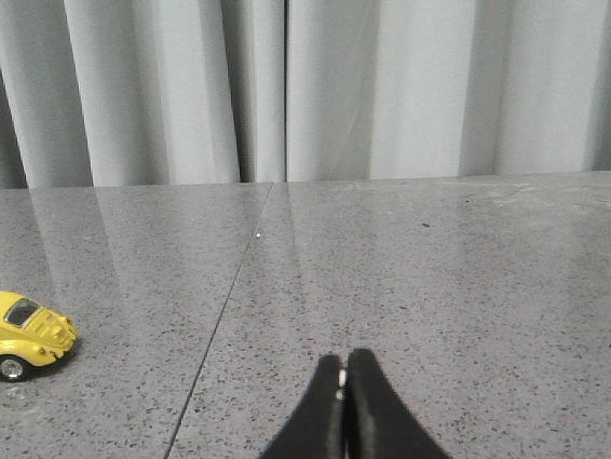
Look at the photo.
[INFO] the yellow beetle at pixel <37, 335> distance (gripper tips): 25.0 cm
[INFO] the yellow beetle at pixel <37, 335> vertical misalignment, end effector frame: down by 7.9 cm
